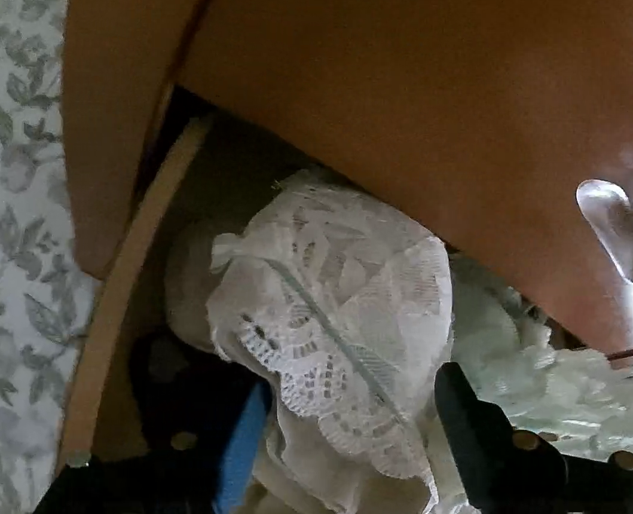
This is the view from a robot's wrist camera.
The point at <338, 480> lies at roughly 12 cm from the camera.
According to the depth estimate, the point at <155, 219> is 13 cm from the camera.
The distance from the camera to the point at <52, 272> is 29 cm.
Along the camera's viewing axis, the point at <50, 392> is 26 cm out.
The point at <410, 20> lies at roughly 8 cm from the camera.
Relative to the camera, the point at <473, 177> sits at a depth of 12 cm.
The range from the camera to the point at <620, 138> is 9 cm.
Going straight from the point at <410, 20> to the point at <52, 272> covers 36 cm.
